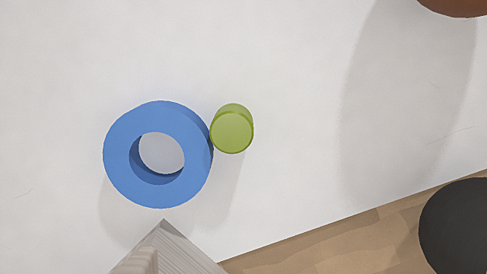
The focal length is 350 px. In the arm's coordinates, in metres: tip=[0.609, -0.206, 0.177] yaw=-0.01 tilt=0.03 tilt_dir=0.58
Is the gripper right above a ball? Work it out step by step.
Ball: pixel (456, 227)
Spot straight below the gripper: (280, 148)
Error right in the image ≈ 0.085 m
Error up in the image ≈ -0.027 m
Image right, in the arm's axes = (cos(yaw), sin(yaw)) = (cos(-0.01), sin(-0.01)) = (1.000, -0.010)
Image up, in the arm's axes = (-sin(yaw), cos(yaw)) = (0.010, 1.000)
Move = error right × image right + error up × image up = 0.085 × (1.000, -0.010) + (-0.027) × (0.010, 1.000) = (0.085, -0.028) m
Goal = tip + move = (0.609, -0.206) + (0.085, -0.028) = (0.694, -0.234) m
Length of the move = √(0.085² + (-0.028)²) = 0.089 m
Lined up (within 0.02 m)? 0.089 ≥ 0.02, so no
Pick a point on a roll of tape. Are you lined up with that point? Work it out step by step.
Roll of tape: pixel (141, 176)
Spot straight below the gripper: (280, 148)
Error right in the image ≈ -0.083 m
Error up in the image ≈ -0.014 m
Image right, in the arm's axes = (cos(yaw), sin(yaw)) = (cos(-0.01), sin(-0.01)) = (1.000, -0.010)
Image up, in the arm's axes = (-sin(yaw), cos(yaw)) = (0.010, 1.000)
Move = error right × image right + error up × image up = -0.083 × (1.000, -0.010) + (-0.014) × (0.010, 1.000) = (-0.083, -0.013) m
Goal = tip + move = (0.609, -0.206) + (-0.083, -0.013) = (0.526, -0.219) m
Length of the move = √((-0.083)² + (-0.013)²) = 0.084 m
Lined up (within 0.02 m)? 0.084 ≥ 0.02, so no
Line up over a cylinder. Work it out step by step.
Cylinder: pixel (232, 129)
Spot straight below the gripper: (280, 148)
Error right in the image ≈ -0.029 m
Error up in the image ≈ 0.019 m
Image right, in the arm's axes = (cos(yaw), sin(yaw)) = (cos(-0.01), sin(-0.01)) = (1.000, -0.010)
Image up, in the arm's axes = (-sin(yaw), cos(yaw)) = (0.010, 1.000)
Move = error right × image right + error up × image up = -0.029 × (1.000, -0.010) + 0.019 × (0.010, 1.000) = (-0.029, 0.019) m
Goal = tip + move = (0.609, -0.206) + (-0.029, 0.019) = (0.580, -0.187) m
Length of the move = √((-0.029)² + 0.019²) = 0.035 m
Lined up to begin with (within 0.02 m)? 0.035 ≥ 0.02, so no
